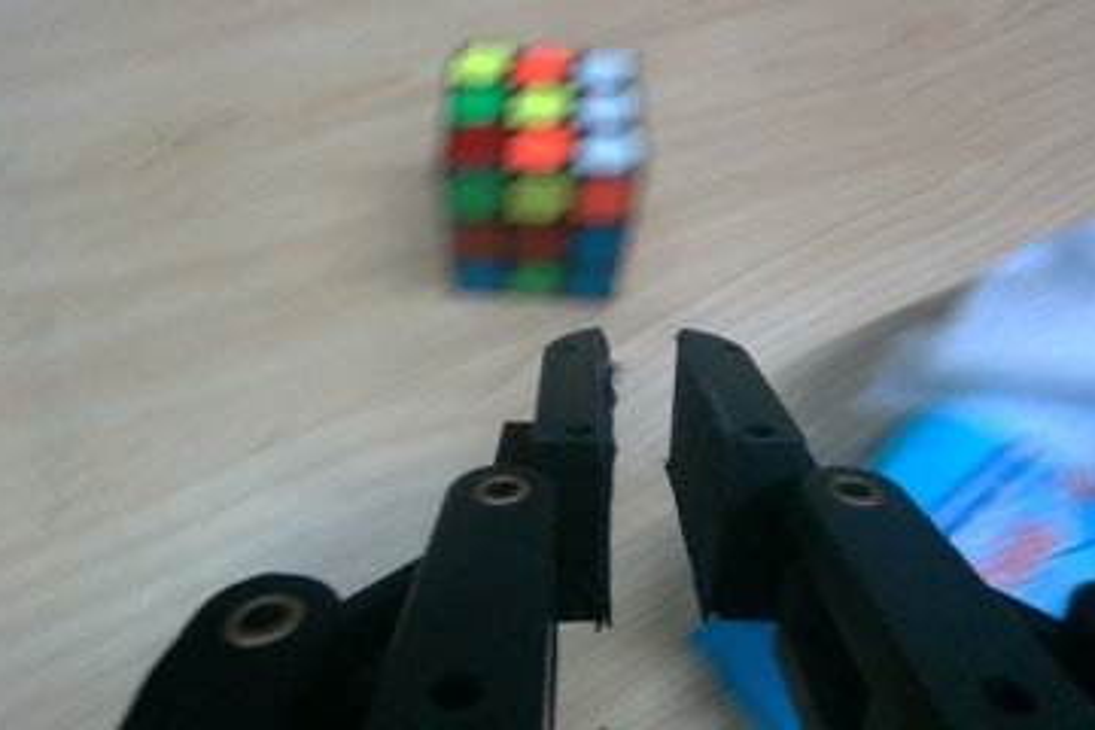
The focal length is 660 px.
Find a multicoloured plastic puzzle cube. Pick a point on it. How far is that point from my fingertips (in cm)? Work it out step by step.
Where the fingertips would meet: pixel (634, 409), depth: about 11.4 cm
Multicoloured plastic puzzle cube: pixel (542, 156), depth: about 18.1 cm
Forward = object depth - fingertip depth = 18.1 - 11.4 = 6.7 cm
Right of the fingertips: about -1.9 cm
Down from the fingertips: about -6.5 cm
Straight-line distance = sqrt(forward^2 + right^2 + down^2) = sqrt(6.7^2 + (-1.9)^2 + (-6.5)^2) = 9.5 cm
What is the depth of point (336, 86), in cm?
27.9
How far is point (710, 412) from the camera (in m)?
0.086
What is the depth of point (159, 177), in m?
0.243
